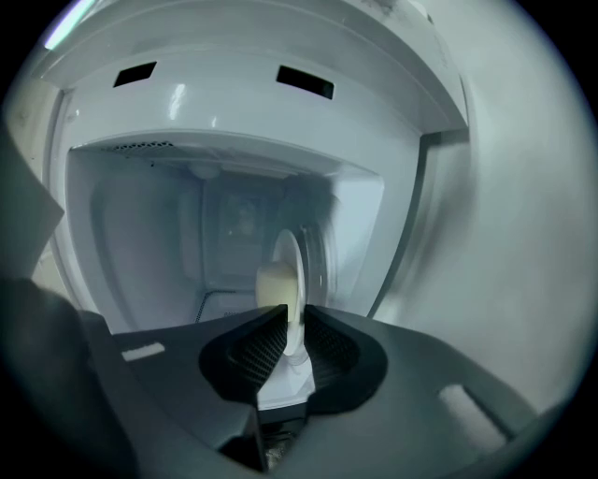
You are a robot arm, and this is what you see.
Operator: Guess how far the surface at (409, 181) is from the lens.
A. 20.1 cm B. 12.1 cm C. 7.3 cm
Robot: C
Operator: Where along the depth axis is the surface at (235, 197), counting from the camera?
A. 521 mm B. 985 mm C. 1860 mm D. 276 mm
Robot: D
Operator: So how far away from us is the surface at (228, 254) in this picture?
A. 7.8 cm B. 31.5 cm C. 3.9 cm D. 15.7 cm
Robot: B
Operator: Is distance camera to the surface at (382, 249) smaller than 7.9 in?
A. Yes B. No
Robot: A
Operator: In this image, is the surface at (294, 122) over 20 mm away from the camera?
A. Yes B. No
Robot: A
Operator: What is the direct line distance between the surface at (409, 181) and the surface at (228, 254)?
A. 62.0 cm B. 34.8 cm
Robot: B
